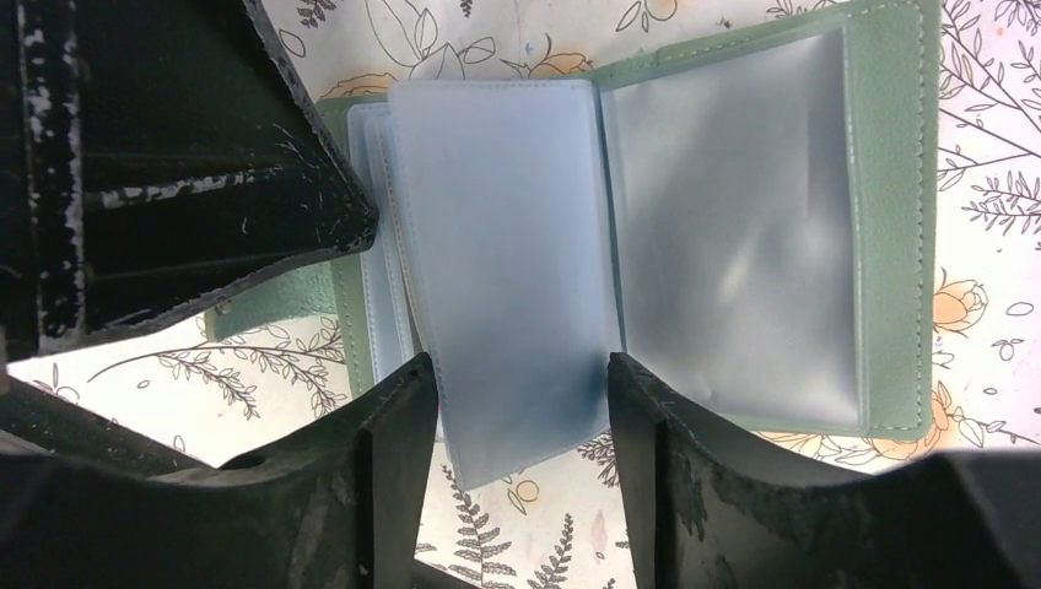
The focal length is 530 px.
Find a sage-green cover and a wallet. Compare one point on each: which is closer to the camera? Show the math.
Sage-green cover: pixel (890, 27), depth ≈ 11.4 cm
Wallet: pixel (667, 207), depth ≈ 14.3 cm
Comparison: 11.4 < 14.3
Closer: sage-green cover
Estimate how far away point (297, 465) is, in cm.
7.3
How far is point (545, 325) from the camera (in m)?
0.140
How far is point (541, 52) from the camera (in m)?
0.151
